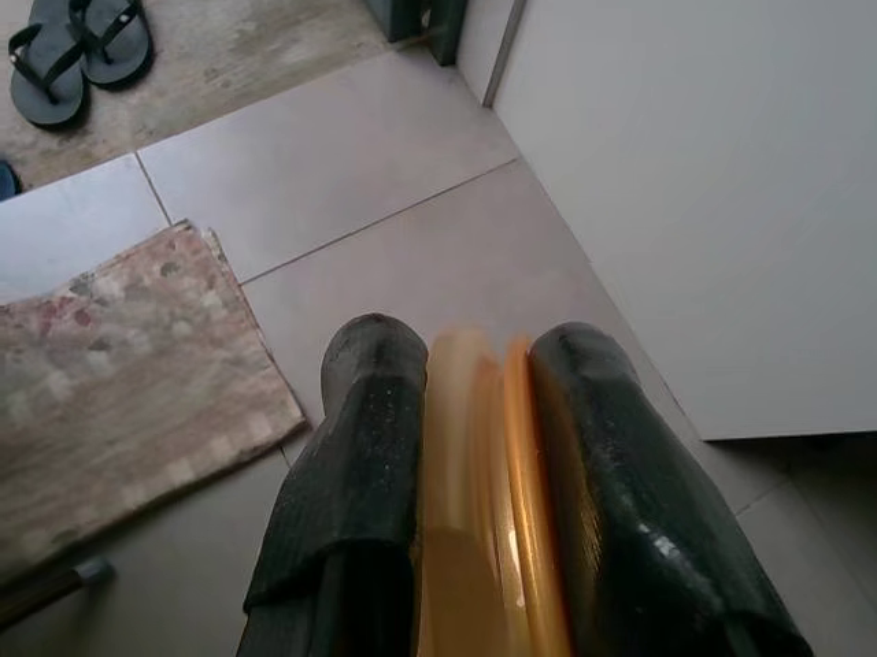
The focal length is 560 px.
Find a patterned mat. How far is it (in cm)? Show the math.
Position in the image: (125, 371)
Endpoints: (49, 293), (154, 503)
Size in pixels = √((154 - 49)² + (503 - 293)²) = 235 px
Real size ≈ 30.6 cm
Distance = focal length · real size / size in pixels = 560 · 30.6 / 235 = 72.9 cm
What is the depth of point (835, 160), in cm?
41.2
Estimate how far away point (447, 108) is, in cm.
85.5
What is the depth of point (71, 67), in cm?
83.1
